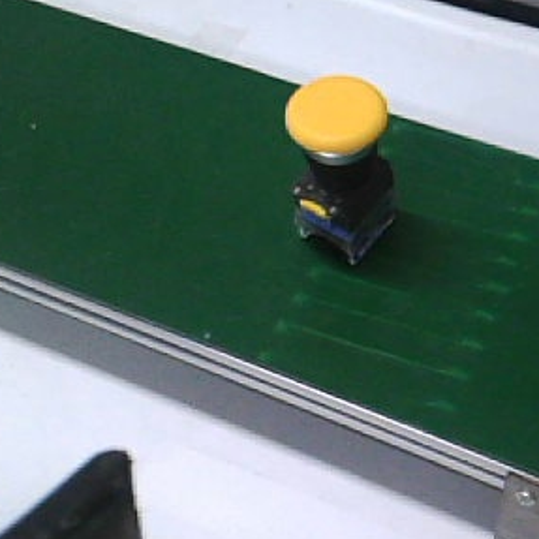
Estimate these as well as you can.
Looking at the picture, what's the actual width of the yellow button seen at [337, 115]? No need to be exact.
About 36 millimeters

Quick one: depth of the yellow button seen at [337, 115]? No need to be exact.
About 328 millimeters

